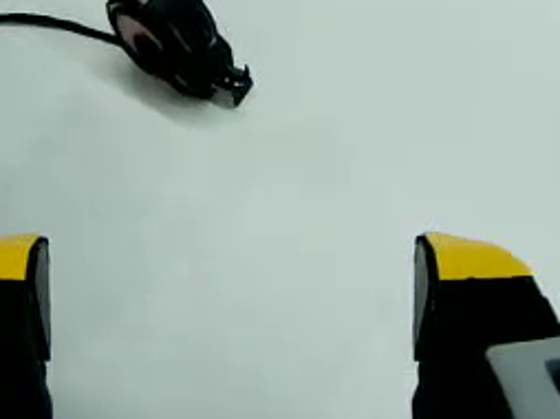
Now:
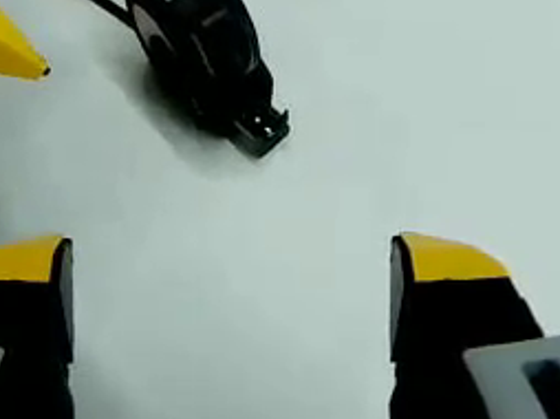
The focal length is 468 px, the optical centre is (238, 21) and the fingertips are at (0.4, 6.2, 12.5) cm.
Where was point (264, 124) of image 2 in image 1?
[233, 81]
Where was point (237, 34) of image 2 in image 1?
[199, 17]
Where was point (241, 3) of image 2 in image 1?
out of view
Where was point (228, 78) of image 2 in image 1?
[200, 52]
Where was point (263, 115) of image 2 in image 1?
[230, 75]
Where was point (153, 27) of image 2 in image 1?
[137, 28]
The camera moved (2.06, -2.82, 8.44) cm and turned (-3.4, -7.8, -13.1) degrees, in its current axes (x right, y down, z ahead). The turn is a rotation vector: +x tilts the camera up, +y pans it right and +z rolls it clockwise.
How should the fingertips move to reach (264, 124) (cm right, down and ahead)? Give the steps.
In image 1: (233, 81)
Lens distortion: small
Without the rotation = (233, 81) rotated by (3.4, 7.8, 13.1) degrees = (286, 58)
Disparity in y = 58 - 124 = -66 px
Pixels from centre = 58 - 21 = 37 px
Depth = (focal length × move down - pixels from centre × move ahead) / disparity = (468 × (-2.82) - 37 × 8.44) / (-66) = (-1319.76 - 312.28) / (-66) = -1632.04 / (-66) = 24.7 cm
Right of the camera = (x - centre x) × depth / focal length = (264 - 238) × 24.7 / 468 = 1.4 cm
Down from the camera = (y - centre y) × depth / focal length = (124 - 21) × 24.7 / 468 = 5.4 cm
Offset = (right, down, depth) - fingertips = (1.4, 5.4, 24.7) - (0.4, 6.2, 12.5) = (1.0, -0.8, 12.2) cm
Between the fingers? no
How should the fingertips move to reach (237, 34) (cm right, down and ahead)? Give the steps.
In image 1: (199, 17)
Lens distortion: small
Without the rotation = (199, 17) rotated by (3.4, 7.8, 13.1) degrees = (267, -12)
Disparity in y = -12 - 34 = -46 px
Pixels from centre = -12 - 21 = -33 px
Depth = (focal length × move down - pixels from centre × move ahead) / disparity = (468 × (-2.82) - (-33) × 8.44) / (-46) = (-1319.76 - (-278.52)) / (-46) = -1041.24 / (-46) = 22.6 cm
Right of the camera = (x - centre x) × depth / focal length = (237 - 238) × 22.6 / 468 = 0.0 cm
Down from the camera = (y - centre y) × depth / focal length = (34 - 21) × 22.6 / 468 = 0.6 cm
Offset = (right, down, depth) - fingertips = (0.0, 0.6, 22.6) - (0.4, 6.2, 12.5) = (-0.4, -5.6, 10.1) cm
Between the fingers? no
